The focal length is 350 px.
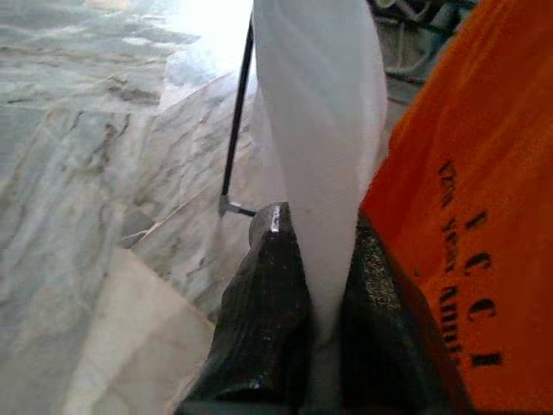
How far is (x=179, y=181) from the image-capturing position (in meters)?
0.947

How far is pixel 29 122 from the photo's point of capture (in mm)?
979

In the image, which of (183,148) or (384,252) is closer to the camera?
(384,252)

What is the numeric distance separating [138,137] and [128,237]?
13.04 inches

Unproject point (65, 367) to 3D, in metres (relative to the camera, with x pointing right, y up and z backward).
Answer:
(-0.402, -0.310, -0.660)

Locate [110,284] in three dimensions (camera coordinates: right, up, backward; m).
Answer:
(-0.365, -0.177, -0.763)

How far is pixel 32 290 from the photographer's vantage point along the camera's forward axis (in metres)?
0.728

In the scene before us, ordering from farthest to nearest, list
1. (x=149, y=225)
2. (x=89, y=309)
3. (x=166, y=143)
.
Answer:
(x=166, y=143), (x=149, y=225), (x=89, y=309)

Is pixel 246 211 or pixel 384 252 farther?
pixel 246 211

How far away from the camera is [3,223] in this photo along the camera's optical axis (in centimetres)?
80.4

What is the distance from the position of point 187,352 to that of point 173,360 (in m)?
0.031

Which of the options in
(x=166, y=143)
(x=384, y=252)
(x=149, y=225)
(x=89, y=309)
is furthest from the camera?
(x=166, y=143)

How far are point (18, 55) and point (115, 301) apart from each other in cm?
92.8

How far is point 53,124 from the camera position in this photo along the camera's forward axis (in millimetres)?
988

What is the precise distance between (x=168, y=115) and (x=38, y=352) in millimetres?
705

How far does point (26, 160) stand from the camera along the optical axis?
2.975 ft

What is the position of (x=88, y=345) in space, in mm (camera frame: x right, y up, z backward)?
(-372, -281, -687)

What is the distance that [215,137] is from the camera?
1.063 metres

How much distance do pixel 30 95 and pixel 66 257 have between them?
573 mm

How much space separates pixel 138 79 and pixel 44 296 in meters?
0.747

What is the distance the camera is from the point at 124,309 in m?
0.736

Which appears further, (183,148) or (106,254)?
(183,148)

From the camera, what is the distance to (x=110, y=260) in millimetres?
792
